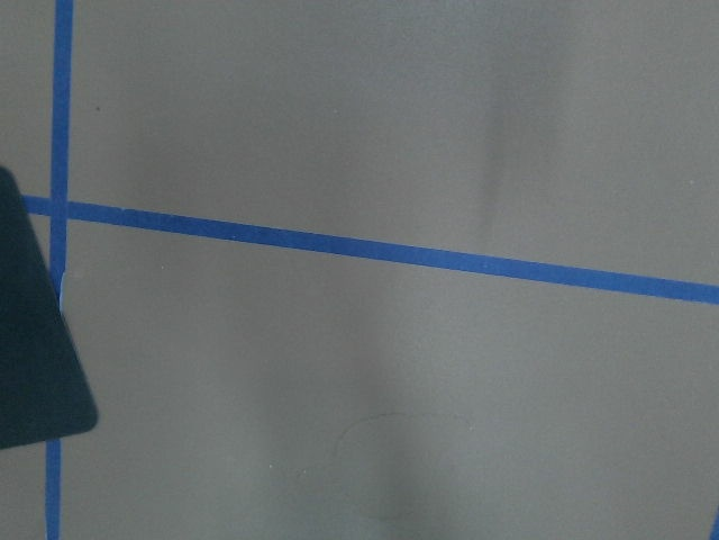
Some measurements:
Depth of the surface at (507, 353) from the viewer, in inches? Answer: 11.4 in
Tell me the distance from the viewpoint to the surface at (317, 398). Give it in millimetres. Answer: 302 mm
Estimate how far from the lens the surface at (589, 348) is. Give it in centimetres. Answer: 28.5 cm
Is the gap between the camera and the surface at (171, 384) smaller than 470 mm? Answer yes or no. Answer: Yes
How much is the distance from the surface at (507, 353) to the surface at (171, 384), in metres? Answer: 0.195 m
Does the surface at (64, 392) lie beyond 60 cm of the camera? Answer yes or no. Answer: No
